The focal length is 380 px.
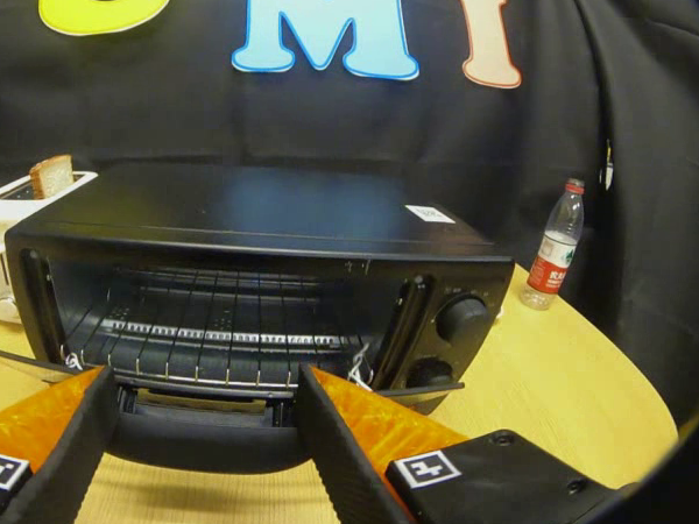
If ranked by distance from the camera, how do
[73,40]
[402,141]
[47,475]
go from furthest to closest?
[402,141]
[73,40]
[47,475]

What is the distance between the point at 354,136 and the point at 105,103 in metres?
0.434

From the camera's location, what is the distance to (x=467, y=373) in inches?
14.99

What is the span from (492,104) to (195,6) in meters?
0.607

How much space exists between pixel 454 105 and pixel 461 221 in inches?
19.36

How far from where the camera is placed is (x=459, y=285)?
22.4 centimetres

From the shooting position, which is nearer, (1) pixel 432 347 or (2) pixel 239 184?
(1) pixel 432 347

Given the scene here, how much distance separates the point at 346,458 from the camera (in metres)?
0.092

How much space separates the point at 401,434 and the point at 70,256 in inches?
7.09

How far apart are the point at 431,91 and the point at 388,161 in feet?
0.591

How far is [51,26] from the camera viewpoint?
1.140ft

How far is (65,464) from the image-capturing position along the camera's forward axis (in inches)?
2.49

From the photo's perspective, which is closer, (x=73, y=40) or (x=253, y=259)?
(x=253, y=259)

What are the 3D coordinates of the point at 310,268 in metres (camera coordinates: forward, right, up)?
(0.189, -0.020, -0.004)

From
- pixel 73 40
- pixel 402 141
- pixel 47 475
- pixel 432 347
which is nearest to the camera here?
pixel 47 475

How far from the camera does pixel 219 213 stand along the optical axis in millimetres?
222

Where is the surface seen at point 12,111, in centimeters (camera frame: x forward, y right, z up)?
(39.4, -55.6, 29.5)

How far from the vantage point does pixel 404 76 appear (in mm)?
602

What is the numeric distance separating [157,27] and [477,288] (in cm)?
60.8

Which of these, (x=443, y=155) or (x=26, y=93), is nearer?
(x=26, y=93)

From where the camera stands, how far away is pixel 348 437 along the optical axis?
0.324ft

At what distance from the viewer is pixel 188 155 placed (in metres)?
0.548

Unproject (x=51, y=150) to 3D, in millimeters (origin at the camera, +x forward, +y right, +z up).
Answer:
(459, -491, 213)
